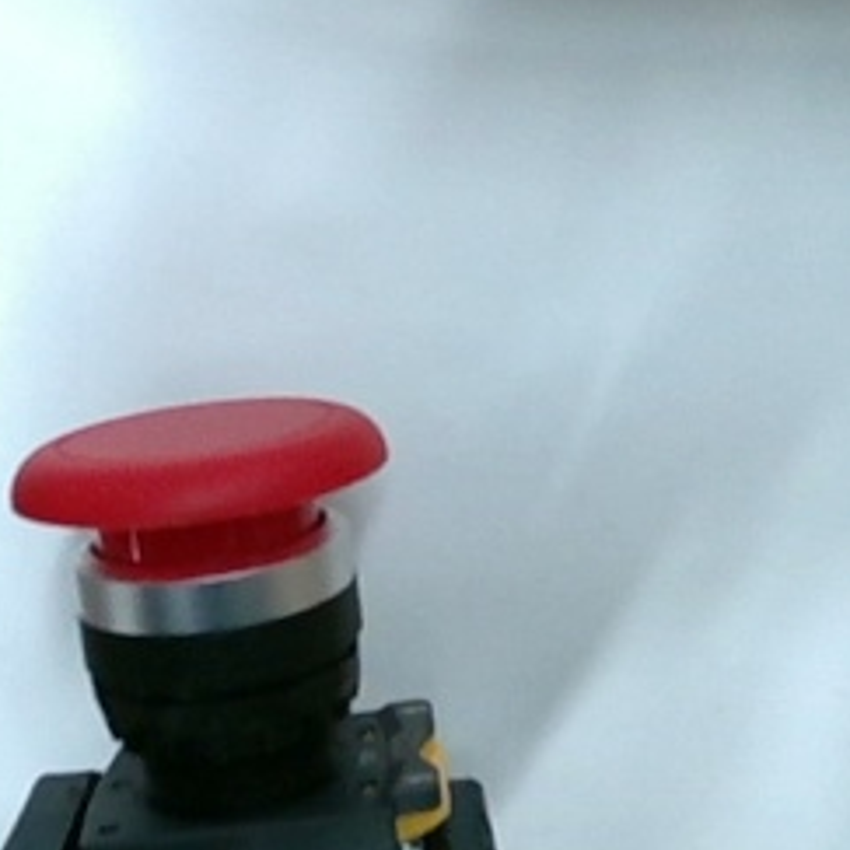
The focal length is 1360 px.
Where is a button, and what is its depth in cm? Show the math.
Position in the image: (201, 466)
Endpoints: (20, 515), (387, 463)
Span in pixels = sqrt((387 - 20)**2 + (515 - 463)**2) = 371 px
Actual span ~ 3.8 cm
Distance = focal length * actual span / span in pixels = 1360 * 3.8 / 371 = 13.9 cm
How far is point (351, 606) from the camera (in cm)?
14.2
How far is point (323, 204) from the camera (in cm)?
16.3
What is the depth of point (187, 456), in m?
0.133
